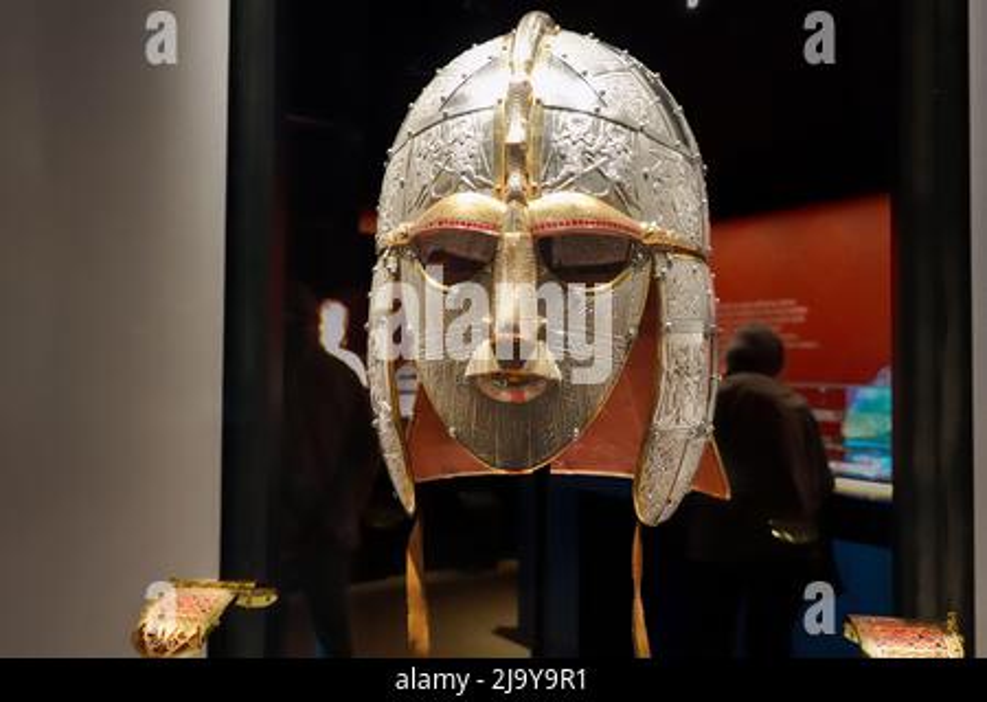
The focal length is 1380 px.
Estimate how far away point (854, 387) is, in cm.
92.4
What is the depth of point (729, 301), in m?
0.946
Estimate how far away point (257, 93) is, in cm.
103.4
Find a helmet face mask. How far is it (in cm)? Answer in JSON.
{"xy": [545, 255], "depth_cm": 85.4}
